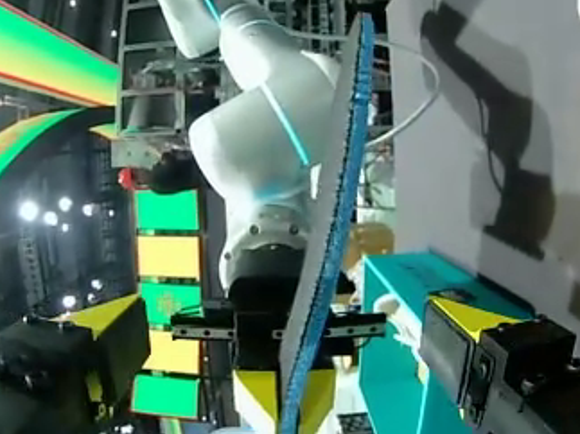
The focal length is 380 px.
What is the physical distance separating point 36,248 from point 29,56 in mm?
2753

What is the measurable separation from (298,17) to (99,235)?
17.961 ft

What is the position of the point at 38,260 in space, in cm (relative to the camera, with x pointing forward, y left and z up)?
(478.2, 374.8, -77.9)

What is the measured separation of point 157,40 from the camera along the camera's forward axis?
2166 mm

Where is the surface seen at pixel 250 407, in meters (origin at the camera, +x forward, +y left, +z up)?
(0.156, 0.018, -0.087)

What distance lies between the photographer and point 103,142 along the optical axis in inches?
236.35

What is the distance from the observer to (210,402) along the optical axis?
6426 mm

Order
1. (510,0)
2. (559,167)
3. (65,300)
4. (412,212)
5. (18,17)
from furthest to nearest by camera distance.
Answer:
(65,300) → (18,17) → (412,212) → (510,0) → (559,167)

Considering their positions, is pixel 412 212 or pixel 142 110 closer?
pixel 412 212

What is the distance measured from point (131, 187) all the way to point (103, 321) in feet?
12.700

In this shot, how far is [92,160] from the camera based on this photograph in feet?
19.122

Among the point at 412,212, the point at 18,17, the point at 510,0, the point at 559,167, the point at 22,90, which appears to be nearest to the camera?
the point at 559,167

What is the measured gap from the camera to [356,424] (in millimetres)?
2428

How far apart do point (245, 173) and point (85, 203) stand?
20.839ft

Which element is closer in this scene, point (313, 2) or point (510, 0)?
point (510, 0)

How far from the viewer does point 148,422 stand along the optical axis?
20.100 feet

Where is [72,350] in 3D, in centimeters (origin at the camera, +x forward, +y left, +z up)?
(6.5, 4.4, -2.9)

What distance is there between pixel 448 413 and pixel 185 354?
6.781 m

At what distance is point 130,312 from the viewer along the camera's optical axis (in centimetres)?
9.2

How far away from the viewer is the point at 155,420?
6.231 m

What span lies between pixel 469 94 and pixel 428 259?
30.6 cm

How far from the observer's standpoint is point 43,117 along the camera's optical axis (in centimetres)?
443.6

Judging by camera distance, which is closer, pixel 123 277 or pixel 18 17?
pixel 18 17
